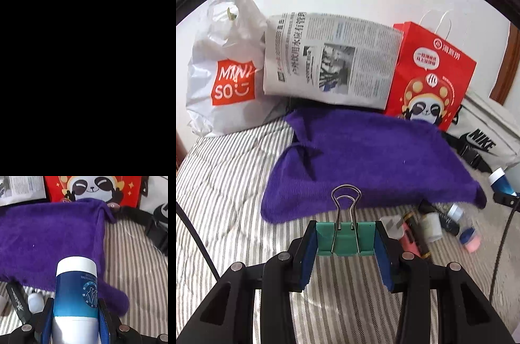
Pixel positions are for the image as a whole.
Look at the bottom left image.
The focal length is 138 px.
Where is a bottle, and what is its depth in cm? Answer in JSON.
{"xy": [76, 307], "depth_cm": 9.1}
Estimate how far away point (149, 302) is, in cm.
17.9
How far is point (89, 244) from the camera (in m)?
0.26
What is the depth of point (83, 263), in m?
0.11
